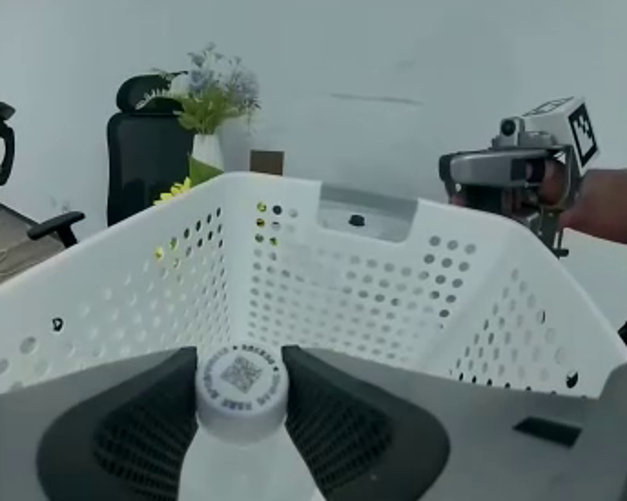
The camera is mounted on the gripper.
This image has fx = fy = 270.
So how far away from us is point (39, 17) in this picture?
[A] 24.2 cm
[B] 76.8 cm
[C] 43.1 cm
[B]
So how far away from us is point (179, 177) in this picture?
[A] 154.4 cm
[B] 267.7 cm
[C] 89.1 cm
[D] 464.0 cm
[C]
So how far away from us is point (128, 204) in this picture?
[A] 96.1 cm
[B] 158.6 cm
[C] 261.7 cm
[A]
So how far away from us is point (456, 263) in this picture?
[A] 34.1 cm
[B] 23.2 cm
[B]
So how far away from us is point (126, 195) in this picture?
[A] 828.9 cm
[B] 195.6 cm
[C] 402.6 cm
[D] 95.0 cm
[D]
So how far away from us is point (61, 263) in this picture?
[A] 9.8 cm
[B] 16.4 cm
[A]
